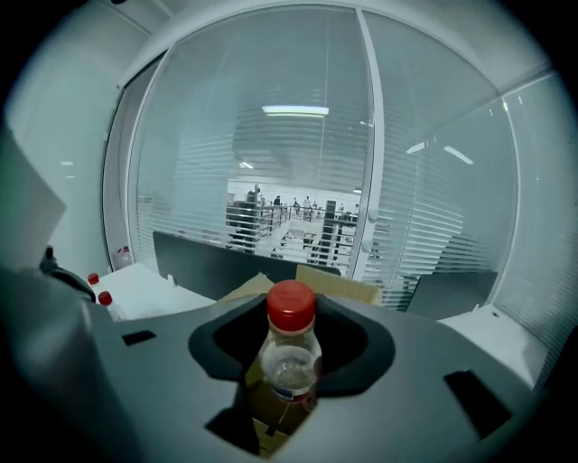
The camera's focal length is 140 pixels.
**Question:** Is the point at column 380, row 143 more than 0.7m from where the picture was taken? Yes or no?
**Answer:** No

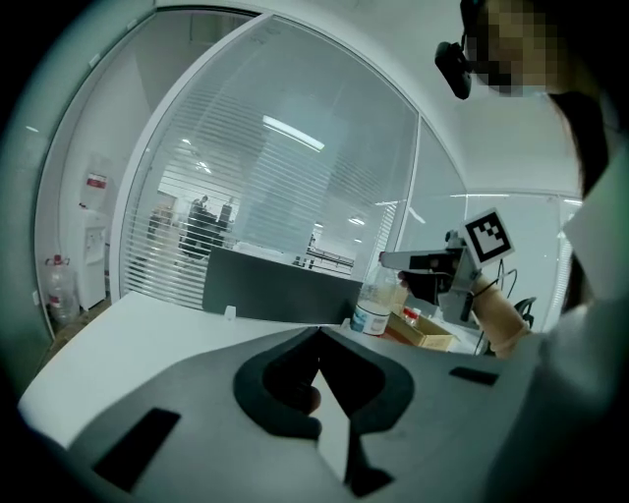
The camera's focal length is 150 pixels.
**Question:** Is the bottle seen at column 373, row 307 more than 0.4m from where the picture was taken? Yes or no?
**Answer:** No

